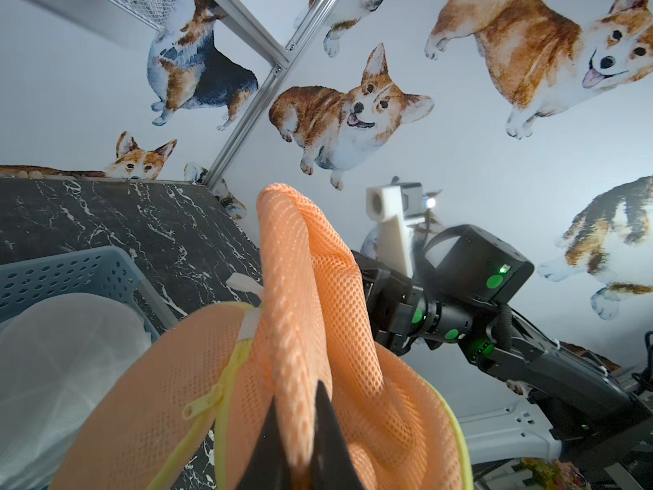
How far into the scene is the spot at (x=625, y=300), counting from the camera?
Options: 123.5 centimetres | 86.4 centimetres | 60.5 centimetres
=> 60.5 centimetres
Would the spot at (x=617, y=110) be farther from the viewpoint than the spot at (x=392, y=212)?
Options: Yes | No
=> Yes
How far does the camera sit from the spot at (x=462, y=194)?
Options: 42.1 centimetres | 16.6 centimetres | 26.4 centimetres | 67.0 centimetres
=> 67.0 centimetres
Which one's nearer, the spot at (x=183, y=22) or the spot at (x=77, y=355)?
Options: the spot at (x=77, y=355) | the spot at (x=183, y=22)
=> the spot at (x=77, y=355)
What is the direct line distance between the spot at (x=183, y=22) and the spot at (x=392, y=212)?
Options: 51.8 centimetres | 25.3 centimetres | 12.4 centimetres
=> 51.8 centimetres
